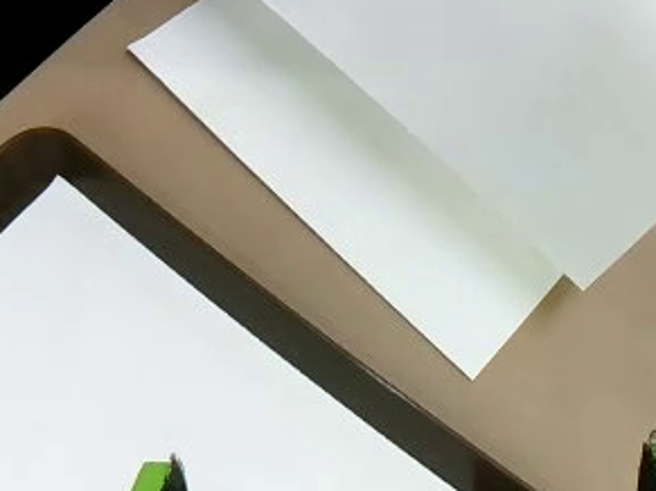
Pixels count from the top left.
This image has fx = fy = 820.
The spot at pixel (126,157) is 0 mm above the table.
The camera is 432 mm above the table.
